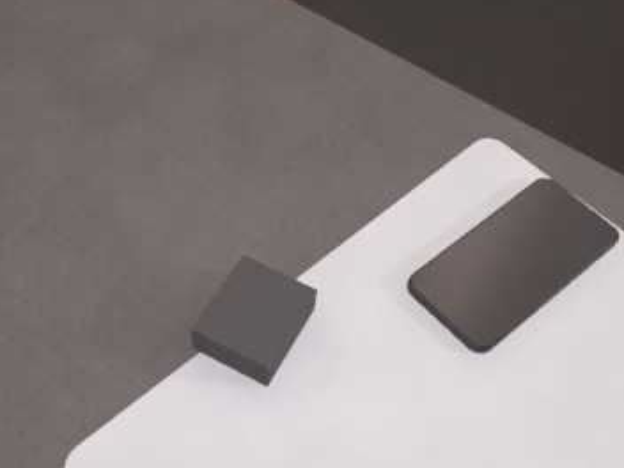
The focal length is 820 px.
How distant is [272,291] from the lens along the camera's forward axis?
515 mm

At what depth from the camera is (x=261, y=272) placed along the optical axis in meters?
0.522

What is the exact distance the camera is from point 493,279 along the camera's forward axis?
0.554m

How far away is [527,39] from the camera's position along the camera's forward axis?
1933 millimetres

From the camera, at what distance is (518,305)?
54.3 cm

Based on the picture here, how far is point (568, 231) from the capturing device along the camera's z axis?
1.906ft

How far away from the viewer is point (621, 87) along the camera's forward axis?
6.112 ft

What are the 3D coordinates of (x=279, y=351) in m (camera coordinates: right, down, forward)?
(-0.020, 0.071, 0.491)

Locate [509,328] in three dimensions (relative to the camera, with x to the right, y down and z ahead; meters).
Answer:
(0.125, 0.061, 0.533)

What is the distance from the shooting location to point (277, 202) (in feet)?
1.930

